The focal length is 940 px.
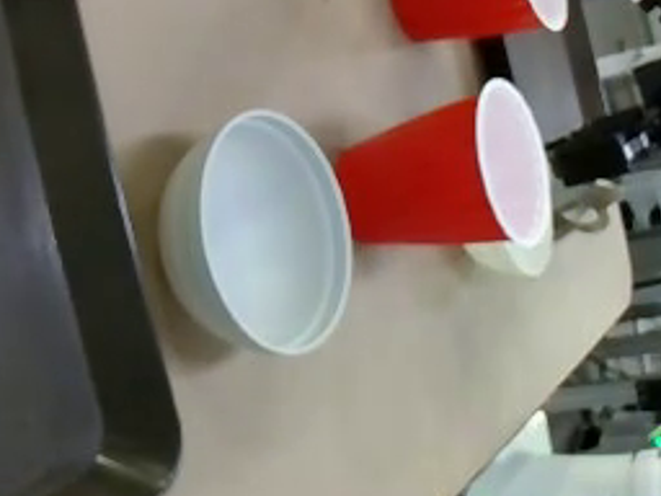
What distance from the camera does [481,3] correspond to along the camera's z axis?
1.889 ft

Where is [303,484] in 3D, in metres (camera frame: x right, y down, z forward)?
(-0.014, 0.126, 0.491)

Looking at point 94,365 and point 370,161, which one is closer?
point 94,365

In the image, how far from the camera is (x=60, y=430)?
367 mm

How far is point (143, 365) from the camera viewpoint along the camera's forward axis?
14.90 inches

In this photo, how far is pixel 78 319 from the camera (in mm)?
380

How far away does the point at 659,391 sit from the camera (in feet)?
8.335

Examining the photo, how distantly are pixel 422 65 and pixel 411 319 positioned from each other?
7.31 inches

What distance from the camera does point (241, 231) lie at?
456mm

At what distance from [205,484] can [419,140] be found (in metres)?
0.211

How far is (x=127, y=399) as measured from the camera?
38.2 centimetres

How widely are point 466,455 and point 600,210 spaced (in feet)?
1.155

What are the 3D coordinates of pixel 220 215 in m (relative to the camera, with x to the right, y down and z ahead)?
(-0.053, -0.015, 0.449)

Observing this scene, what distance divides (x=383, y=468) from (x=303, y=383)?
93mm

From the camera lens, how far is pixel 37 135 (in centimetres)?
36.9

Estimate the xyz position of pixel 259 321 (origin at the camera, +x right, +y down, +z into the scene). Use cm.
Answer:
(-3.4, 3.5, 44.4)

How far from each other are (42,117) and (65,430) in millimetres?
128

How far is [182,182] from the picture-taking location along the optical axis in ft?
1.297

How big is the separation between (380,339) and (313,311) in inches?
5.14
